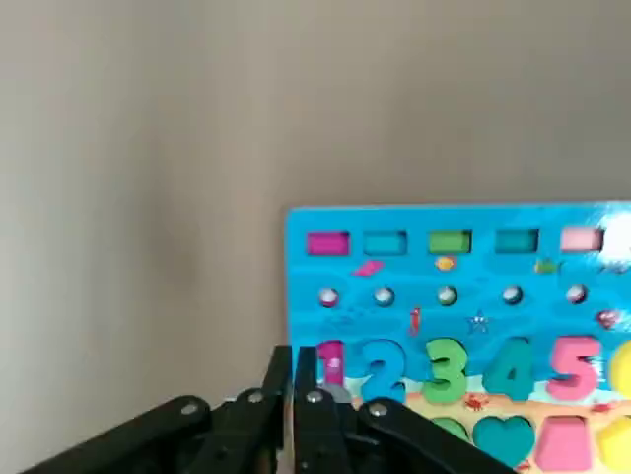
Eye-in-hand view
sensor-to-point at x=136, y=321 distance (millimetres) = 239
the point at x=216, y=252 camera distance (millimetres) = 230
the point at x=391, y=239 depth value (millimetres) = 201
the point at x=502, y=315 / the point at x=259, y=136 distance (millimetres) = 165
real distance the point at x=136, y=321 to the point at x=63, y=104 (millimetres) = 134
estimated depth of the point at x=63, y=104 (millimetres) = 216
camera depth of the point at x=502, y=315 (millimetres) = 202
